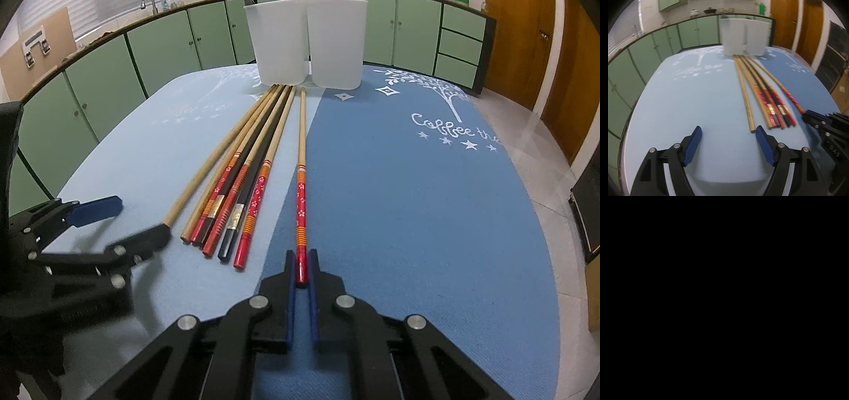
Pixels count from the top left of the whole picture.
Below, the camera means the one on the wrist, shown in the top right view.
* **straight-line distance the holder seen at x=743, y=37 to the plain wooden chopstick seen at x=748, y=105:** 21 centimetres
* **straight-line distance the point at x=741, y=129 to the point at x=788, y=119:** 8 centimetres
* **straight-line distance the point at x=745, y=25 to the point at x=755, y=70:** 14 centimetres
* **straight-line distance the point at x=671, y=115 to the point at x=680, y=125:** 3 centimetres
